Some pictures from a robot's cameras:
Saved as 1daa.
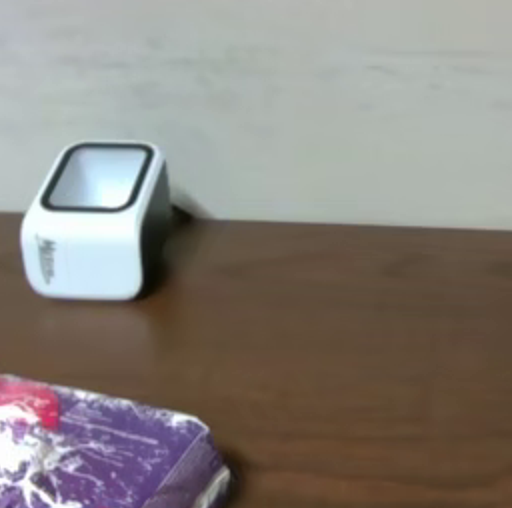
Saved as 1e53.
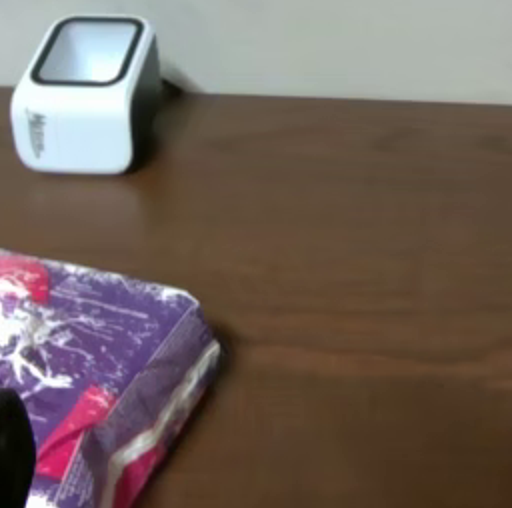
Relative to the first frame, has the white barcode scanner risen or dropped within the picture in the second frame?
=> risen
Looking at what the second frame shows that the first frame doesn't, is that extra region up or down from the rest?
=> down
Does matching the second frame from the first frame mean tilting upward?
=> no
